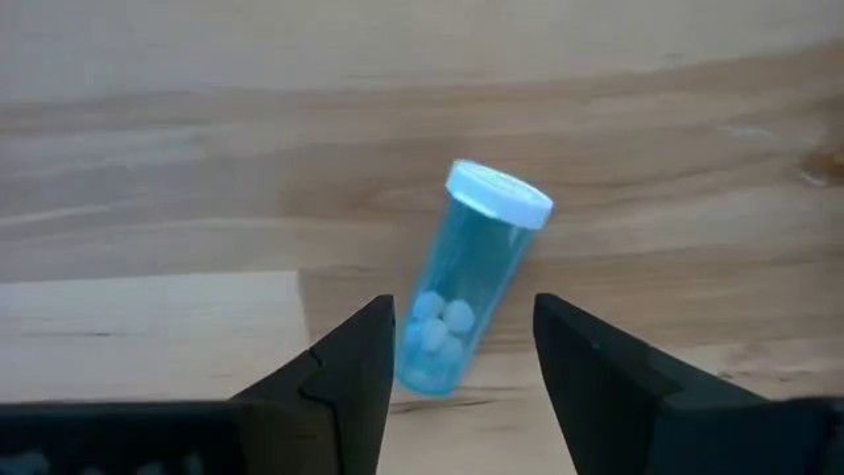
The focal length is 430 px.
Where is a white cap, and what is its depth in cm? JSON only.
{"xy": [484, 189], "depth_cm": 10.4}
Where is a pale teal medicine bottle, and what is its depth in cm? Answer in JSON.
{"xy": [496, 211], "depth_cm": 10.6}
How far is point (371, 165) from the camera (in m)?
0.12
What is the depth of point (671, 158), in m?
0.12
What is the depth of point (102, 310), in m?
0.14
